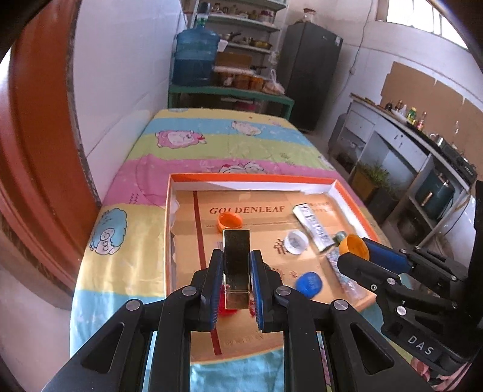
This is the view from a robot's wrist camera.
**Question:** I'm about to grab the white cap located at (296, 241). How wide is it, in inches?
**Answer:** 1.2 in

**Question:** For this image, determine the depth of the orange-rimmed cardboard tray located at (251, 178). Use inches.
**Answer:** 11.2 in

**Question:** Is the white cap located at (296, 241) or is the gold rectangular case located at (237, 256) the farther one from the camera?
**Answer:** the white cap

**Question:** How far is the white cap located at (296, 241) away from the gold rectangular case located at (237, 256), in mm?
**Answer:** 126 mm

